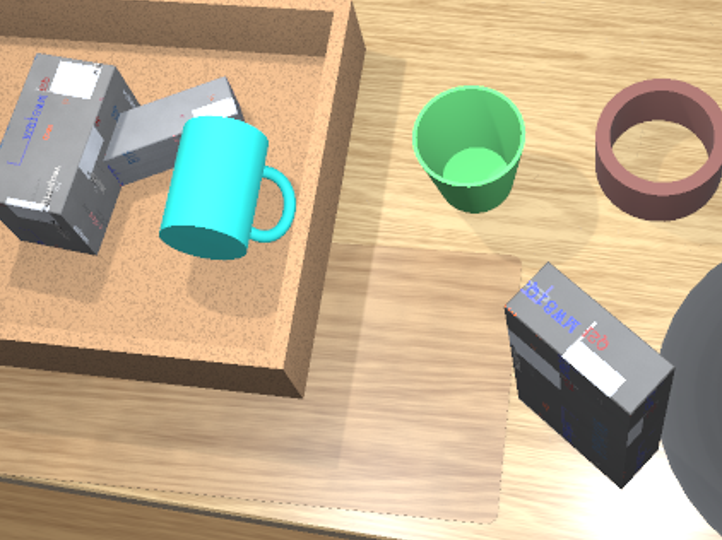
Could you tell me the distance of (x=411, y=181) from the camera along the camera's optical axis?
1.055m

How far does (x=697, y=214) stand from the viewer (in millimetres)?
1009

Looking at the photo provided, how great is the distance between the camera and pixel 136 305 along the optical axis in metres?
1.047

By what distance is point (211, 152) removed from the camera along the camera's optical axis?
0.993 meters

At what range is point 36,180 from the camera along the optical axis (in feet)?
3.297

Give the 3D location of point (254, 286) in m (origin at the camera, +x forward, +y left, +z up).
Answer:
(1.038, 0.082, -0.012)

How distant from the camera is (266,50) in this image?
1.109 meters

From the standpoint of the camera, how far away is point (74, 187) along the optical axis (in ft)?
3.297

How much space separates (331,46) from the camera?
1.022m
